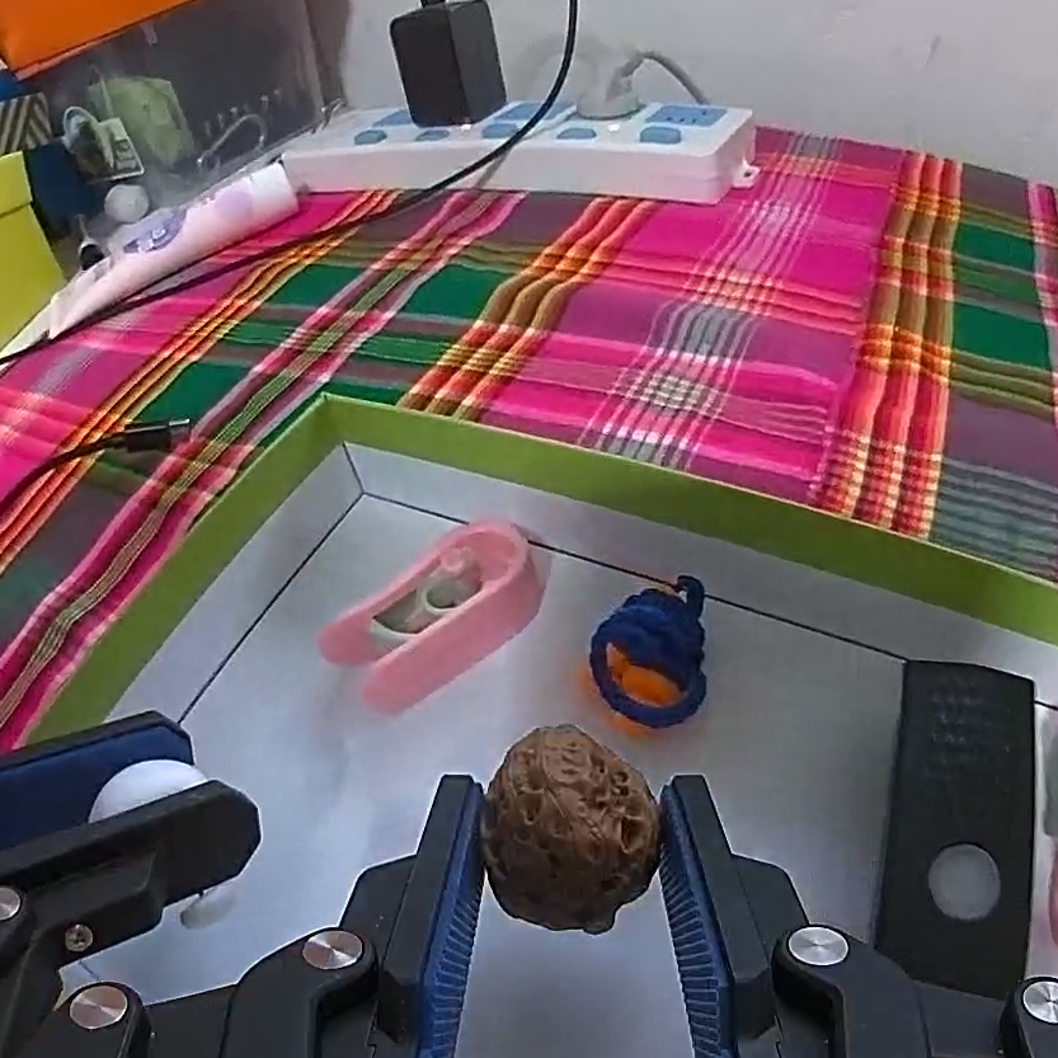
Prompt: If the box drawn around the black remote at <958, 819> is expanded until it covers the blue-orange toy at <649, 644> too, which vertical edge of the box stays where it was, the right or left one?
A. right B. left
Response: A.

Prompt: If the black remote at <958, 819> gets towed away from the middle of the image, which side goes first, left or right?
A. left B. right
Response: B.

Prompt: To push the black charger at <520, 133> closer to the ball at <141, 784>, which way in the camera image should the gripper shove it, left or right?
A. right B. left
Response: B.

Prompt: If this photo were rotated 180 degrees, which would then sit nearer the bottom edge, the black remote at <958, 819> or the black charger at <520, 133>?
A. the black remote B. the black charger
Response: B.

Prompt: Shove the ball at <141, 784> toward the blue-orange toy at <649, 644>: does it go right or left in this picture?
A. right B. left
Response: A.

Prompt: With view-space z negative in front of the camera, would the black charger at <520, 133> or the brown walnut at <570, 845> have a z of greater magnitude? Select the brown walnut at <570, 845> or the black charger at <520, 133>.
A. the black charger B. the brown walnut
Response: A.

